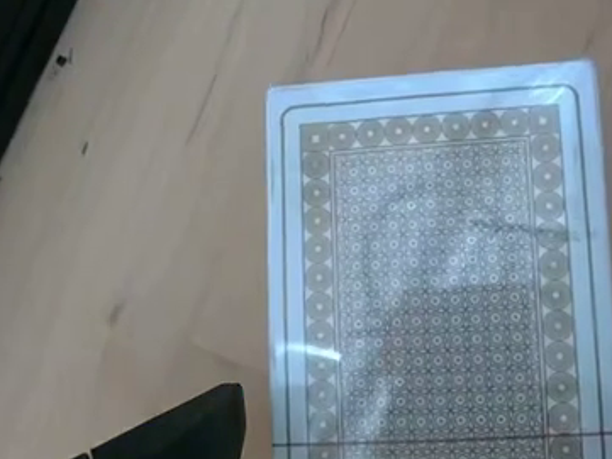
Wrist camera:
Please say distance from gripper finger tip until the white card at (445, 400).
9 millimeters

